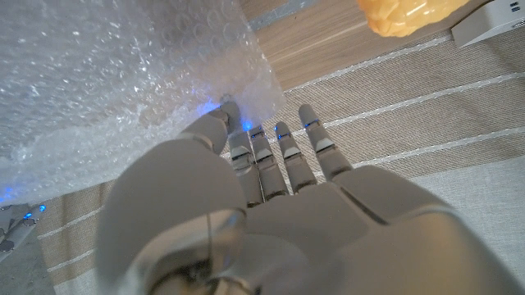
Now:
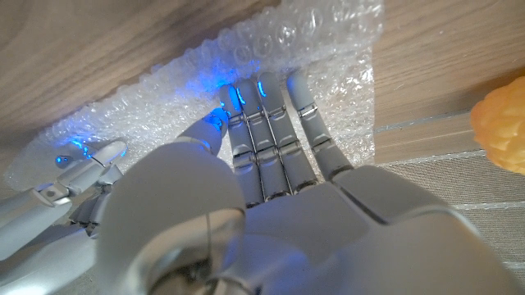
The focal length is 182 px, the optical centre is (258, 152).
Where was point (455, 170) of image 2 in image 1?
[370, 77]
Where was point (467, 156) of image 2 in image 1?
[381, 60]
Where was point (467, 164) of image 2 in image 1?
[380, 69]
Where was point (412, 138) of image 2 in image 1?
[317, 35]
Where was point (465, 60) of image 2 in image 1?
out of view
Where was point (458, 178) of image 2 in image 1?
[372, 85]
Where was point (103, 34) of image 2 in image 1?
out of view
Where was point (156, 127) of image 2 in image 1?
out of view
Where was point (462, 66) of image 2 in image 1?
out of view
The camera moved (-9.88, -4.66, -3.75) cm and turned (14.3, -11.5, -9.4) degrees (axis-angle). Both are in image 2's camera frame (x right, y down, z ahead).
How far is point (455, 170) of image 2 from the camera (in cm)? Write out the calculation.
Same point in image 1: (370, 77)
Lens distortion: small, but non-square pixels can throw off triangulation
Depth ≈ 43.2 cm
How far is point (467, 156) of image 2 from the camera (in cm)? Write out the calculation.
Same point in image 1: (381, 60)
Lens distortion: small, but non-square pixels can throw off triangulation
Depth ≈ 42.9 cm
